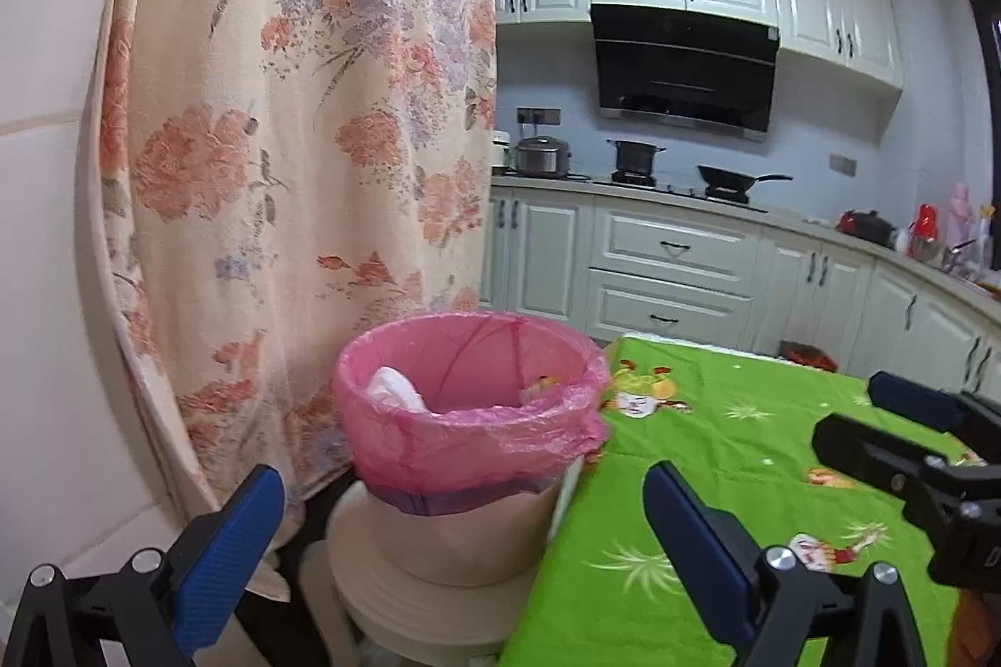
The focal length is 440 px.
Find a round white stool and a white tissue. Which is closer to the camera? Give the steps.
Round white stool: pixel (432, 623), depth ≈ 35.7 cm
White tissue: pixel (388, 386), depth ≈ 39.3 cm
Comparison: 35.7 < 39.3
Closer: round white stool
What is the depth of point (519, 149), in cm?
199.7
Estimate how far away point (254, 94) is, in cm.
30.7
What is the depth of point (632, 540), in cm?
29.0
